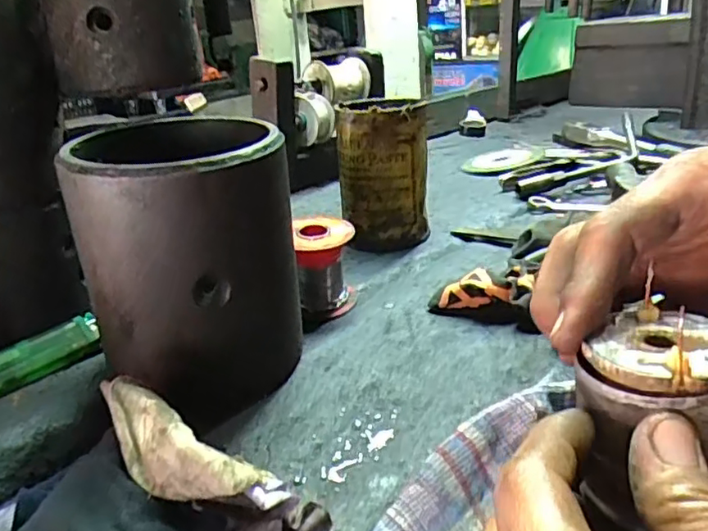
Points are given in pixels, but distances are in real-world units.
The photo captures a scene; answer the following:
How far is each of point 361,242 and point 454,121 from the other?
53.0 cm

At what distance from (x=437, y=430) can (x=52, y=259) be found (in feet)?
0.812

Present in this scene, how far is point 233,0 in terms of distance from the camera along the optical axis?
3.809ft

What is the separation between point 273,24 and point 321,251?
0.940 metres

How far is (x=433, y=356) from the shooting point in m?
0.355

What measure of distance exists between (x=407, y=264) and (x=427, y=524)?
0.266 m

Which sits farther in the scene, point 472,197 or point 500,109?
point 500,109

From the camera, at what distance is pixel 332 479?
0.276 m

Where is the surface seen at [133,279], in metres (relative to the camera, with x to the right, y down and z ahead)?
(-0.102, 0.006, 0.278)

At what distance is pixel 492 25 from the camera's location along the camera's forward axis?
6.788 ft

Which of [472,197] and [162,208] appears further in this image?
[472,197]

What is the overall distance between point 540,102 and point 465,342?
87.5 cm

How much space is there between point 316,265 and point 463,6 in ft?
6.299

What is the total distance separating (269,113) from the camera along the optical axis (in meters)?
0.646

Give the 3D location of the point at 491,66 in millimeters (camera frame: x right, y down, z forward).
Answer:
(477, -690, 2095)

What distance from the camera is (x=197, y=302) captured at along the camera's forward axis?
28.7cm

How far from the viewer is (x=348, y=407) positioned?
0.320 metres

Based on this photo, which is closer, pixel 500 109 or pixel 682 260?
pixel 682 260

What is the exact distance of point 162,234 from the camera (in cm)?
26.8

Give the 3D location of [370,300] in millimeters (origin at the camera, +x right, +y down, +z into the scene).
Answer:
(12, 24, 419)

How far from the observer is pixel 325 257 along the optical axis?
1.258ft

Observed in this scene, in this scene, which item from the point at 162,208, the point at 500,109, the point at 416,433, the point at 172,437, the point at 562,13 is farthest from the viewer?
the point at 562,13

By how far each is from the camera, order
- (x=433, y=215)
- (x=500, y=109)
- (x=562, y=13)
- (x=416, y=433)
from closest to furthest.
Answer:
(x=416, y=433)
(x=433, y=215)
(x=500, y=109)
(x=562, y=13)
